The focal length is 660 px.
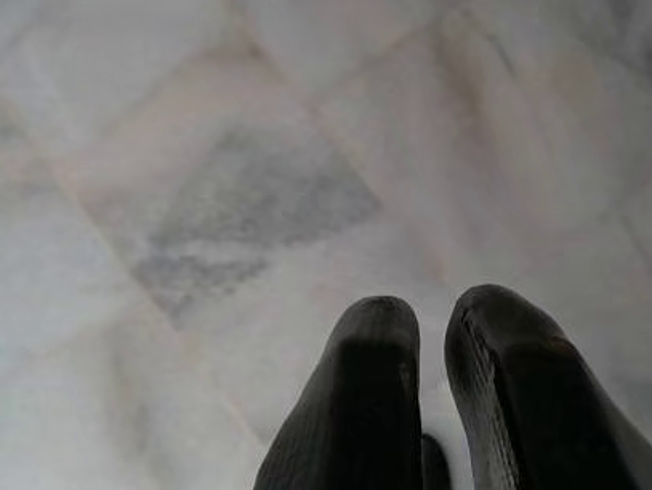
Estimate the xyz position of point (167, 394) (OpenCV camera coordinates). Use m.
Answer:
(-0.160, 0.152, 0.673)

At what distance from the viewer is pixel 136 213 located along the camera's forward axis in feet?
2.313

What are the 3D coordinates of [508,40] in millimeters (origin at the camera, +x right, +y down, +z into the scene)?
(198, -222, 703)

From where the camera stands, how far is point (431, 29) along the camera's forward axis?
711mm

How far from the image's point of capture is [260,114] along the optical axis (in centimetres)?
71.0

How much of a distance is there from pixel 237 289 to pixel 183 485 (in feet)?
0.668

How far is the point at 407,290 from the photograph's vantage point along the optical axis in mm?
666

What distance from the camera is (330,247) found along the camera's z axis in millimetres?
681

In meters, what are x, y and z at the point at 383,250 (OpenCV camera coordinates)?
(0.059, 0.006, 0.675)

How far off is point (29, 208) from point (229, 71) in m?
0.255

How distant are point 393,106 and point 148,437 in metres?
0.425

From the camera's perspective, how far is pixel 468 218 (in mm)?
673

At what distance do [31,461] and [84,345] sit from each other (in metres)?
0.126

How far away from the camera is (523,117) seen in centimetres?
68.6

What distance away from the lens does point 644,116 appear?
679 mm

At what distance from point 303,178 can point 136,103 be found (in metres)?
0.197

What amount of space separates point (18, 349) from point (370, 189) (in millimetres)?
396

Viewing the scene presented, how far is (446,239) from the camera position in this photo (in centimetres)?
67.2
